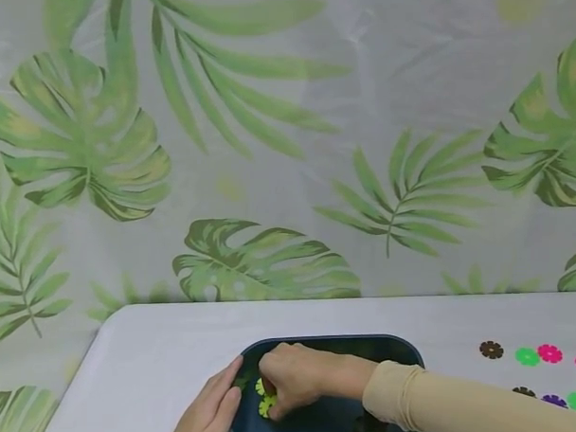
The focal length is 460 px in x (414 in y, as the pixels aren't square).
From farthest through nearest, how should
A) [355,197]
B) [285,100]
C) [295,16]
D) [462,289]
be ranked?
1. [462,289]
2. [355,197]
3. [285,100]
4. [295,16]

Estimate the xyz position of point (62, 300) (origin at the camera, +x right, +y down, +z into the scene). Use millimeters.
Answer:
(-311, 131, 657)

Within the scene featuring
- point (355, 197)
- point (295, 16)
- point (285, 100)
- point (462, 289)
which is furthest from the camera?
point (462, 289)

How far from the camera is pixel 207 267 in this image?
745 millimetres

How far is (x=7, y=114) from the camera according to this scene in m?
0.573

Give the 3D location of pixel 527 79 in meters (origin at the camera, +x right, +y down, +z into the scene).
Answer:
(0.258, -0.163, 0.479)

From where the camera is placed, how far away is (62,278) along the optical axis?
2.161ft

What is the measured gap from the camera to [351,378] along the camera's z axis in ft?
1.543

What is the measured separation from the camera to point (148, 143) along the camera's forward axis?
0.604 metres

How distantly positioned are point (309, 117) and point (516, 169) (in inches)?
10.65

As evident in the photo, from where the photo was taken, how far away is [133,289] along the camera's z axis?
2.641 feet

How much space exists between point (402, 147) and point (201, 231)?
327 millimetres

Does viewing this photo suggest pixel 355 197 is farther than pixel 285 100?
Yes

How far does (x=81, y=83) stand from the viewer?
54.1cm

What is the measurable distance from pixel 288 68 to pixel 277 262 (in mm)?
328

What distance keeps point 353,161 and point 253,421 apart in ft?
1.268

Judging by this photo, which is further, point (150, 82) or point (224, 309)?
point (224, 309)

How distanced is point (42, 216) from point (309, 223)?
35.0cm

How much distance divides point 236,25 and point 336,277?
0.430 metres

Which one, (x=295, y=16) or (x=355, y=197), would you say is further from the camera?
(x=355, y=197)

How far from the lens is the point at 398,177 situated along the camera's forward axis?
58.8cm

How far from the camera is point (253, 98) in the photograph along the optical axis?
54.0cm

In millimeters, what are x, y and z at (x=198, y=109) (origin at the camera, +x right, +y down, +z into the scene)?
(-105, -142, 563)
